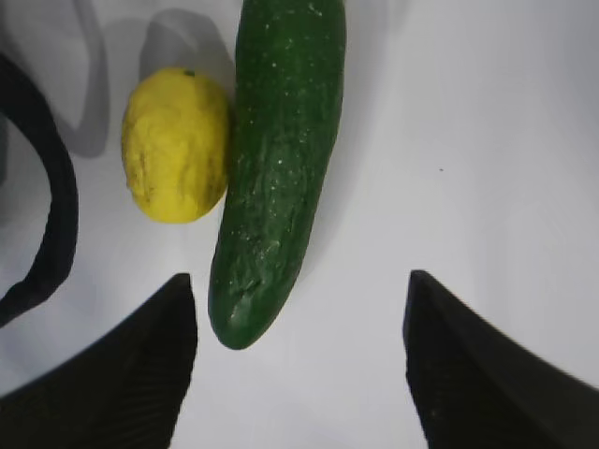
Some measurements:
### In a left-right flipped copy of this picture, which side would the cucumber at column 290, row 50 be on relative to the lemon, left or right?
Left

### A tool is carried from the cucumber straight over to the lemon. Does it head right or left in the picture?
Left

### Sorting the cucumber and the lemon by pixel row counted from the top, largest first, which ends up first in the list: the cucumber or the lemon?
The lemon

